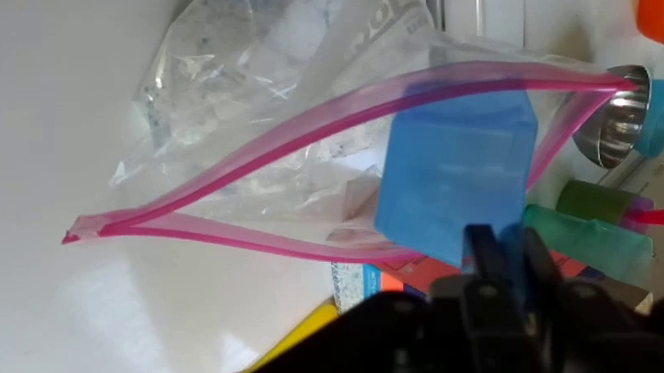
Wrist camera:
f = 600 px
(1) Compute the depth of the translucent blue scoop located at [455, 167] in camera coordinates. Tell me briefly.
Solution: About 17.9 centimetres from the camera.
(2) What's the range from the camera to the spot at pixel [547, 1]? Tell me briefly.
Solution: Depth: 59.2 centimetres.
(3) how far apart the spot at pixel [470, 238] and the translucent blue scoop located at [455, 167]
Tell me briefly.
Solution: Somewhere around 3.1 centimetres.
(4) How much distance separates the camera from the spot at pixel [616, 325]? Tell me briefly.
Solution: 10.8 centimetres, roughly.
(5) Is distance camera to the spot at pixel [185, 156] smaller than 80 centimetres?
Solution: Yes
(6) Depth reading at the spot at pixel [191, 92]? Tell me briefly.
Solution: Depth: 34.6 centimetres.
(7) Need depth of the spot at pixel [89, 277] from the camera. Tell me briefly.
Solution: Somewhere near 34.9 centimetres.
